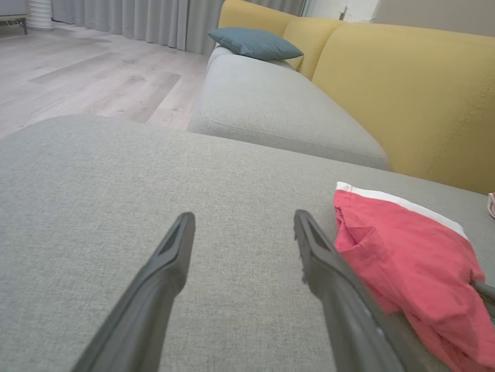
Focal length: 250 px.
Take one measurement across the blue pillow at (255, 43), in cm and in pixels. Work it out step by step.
True span: about 64.8 cm
Edge pixels: (209, 32), (303, 55)
Span in pixels = sqrt((303 - 209)^2 + (55 - 32)^2) = 97 px
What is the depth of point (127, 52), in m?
2.454
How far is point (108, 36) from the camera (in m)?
2.905
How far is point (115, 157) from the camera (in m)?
0.311
